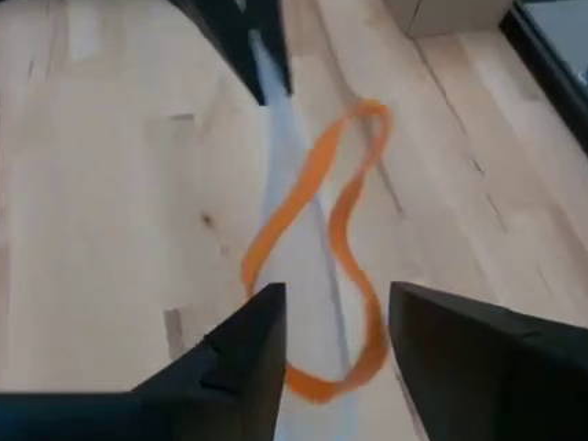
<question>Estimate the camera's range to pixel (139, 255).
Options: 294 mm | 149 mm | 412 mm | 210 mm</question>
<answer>294 mm</answer>
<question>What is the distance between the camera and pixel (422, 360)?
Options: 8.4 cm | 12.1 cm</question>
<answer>8.4 cm</answer>
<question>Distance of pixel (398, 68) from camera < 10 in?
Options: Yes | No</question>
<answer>No</answer>
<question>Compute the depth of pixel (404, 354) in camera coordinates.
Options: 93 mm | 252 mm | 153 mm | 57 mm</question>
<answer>93 mm</answer>
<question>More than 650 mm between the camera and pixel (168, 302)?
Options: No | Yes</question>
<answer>No</answer>
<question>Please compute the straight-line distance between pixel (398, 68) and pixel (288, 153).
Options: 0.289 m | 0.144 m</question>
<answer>0.144 m</answer>
